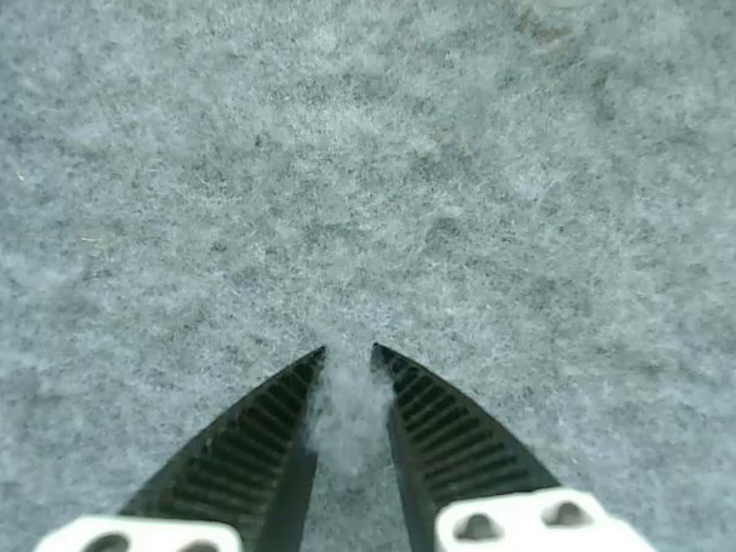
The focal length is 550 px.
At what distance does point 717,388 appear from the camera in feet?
0.433

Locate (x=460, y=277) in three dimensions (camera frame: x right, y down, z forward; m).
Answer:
(0.023, 0.000, 0.136)

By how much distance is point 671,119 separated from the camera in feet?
0.454

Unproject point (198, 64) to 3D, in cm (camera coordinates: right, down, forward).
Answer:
(-4.4, -5.4, 14.2)

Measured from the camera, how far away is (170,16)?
14.3cm

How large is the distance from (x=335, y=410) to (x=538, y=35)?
0.108 metres

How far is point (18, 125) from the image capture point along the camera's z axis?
0.142 metres

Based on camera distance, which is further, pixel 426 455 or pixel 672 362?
pixel 672 362

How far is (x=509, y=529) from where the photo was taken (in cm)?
7.2

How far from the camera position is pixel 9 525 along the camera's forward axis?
133 mm

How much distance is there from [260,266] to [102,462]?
61mm

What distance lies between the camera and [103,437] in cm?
13.4

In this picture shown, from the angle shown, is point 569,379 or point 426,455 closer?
point 426,455

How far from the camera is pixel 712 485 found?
13.0 centimetres

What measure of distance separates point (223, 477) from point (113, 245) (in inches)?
2.93

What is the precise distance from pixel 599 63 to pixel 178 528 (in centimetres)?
13.9

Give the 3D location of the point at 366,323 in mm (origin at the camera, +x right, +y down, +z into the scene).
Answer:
(0, 12, 135)

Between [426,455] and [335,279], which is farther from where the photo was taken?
[335,279]

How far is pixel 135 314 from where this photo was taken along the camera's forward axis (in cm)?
13.7

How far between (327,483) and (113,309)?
2.69 inches

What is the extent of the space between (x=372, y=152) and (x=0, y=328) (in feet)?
0.339
